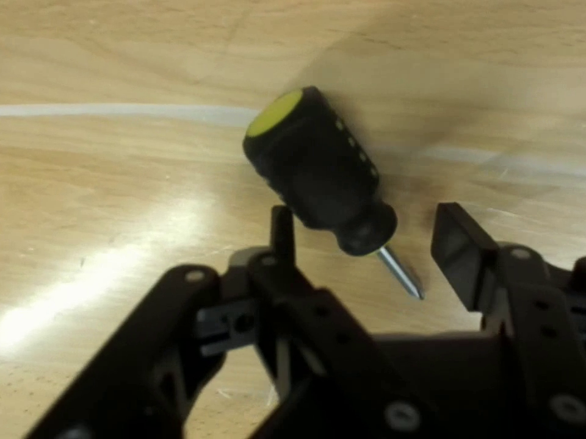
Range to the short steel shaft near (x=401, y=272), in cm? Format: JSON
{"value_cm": 18.5}
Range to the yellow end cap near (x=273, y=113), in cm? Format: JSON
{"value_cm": 15.4}
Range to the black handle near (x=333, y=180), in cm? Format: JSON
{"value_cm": 15.3}
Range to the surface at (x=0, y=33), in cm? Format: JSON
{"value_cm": 17.0}
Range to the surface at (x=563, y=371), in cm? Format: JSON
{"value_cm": 7.9}
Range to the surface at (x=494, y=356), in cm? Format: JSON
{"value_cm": 9.2}
